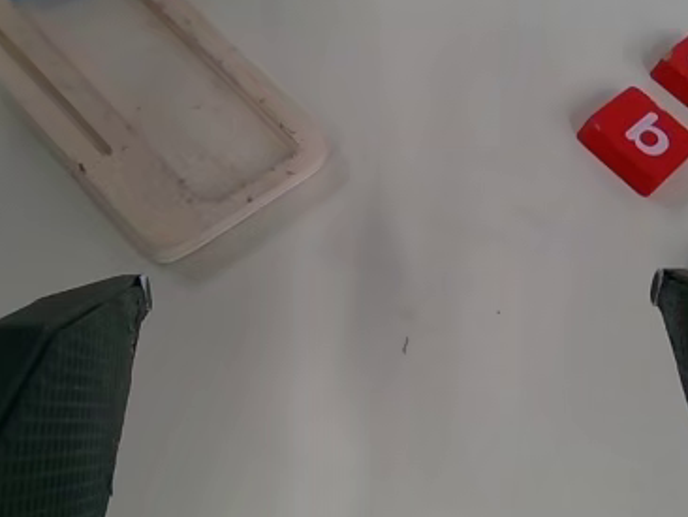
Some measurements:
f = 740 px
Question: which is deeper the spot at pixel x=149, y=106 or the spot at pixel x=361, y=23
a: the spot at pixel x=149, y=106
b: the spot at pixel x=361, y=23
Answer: b

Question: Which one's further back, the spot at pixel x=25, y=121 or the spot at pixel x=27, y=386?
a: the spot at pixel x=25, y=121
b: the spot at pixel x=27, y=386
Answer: a

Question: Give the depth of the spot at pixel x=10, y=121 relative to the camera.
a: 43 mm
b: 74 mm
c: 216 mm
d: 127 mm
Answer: c

